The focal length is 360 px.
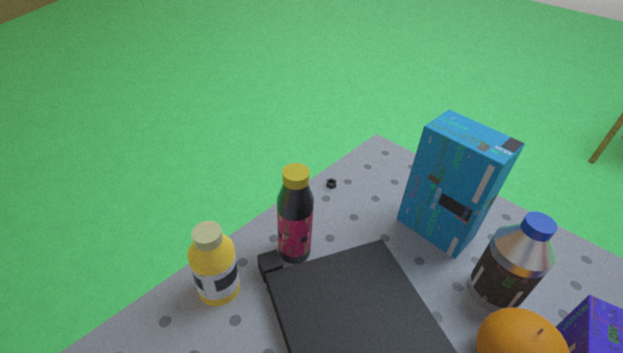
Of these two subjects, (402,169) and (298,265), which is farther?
(402,169)

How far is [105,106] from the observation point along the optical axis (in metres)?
1.92

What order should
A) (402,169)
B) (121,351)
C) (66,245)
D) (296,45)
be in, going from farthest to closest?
(296,45) > (66,245) > (402,169) > (121,351)

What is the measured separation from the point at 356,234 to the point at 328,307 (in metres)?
0.14

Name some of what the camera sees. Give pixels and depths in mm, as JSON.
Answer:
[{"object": "bottle", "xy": [294, 214], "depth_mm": 406}, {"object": "box", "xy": [455, 179], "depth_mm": 427}]

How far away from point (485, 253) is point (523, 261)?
4.7 cm

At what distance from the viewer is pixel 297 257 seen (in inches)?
18.13

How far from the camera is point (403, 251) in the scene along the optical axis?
0.49 metres

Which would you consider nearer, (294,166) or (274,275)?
(294,166)

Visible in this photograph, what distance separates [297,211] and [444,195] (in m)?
0.19

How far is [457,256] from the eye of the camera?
48.5 centimetres

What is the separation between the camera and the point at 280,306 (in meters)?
0.40

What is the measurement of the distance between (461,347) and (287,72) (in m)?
2.13

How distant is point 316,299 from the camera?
16.07 inches

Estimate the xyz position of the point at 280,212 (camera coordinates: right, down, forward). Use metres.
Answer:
(-0.036, 0.041, 0.416)

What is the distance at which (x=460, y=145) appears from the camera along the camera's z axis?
1.321 feet

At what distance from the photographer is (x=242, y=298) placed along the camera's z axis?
1.409ft

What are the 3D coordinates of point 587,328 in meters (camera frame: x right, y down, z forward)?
(0.266, 0.146, 0.346)
